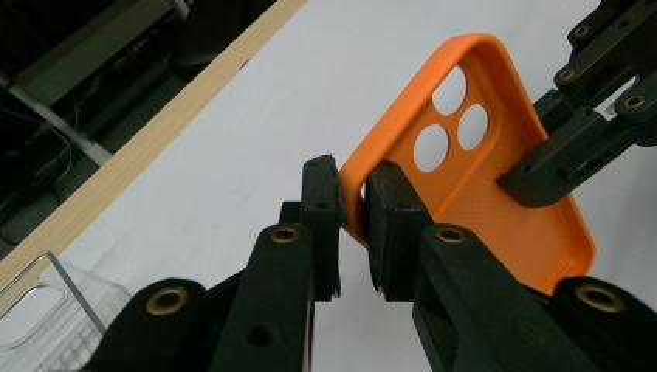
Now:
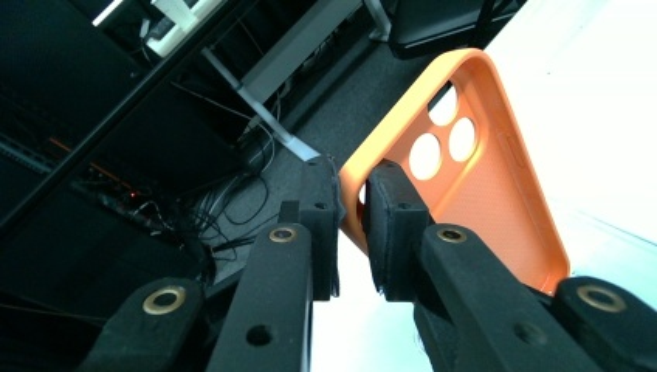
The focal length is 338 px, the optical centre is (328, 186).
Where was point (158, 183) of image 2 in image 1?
out of view
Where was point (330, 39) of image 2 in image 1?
[147, 40]
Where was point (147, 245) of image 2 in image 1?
out of view
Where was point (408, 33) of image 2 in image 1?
[186, 56]
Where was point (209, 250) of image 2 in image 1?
out of view
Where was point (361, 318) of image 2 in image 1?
out of view
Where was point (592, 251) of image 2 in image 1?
[142, 276]
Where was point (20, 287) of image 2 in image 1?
out of view
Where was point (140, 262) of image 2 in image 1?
out of view
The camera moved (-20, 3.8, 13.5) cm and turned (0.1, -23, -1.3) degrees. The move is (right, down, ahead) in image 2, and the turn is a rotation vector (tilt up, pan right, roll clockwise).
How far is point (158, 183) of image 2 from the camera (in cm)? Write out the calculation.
Same point in image 1: out of view, so can't triangulate
Estimated depth: about 162.0 cm
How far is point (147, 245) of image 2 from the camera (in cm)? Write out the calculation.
Same point in image 1: out of view, so can't triangulate
Estimated depth: about 123.7 cm
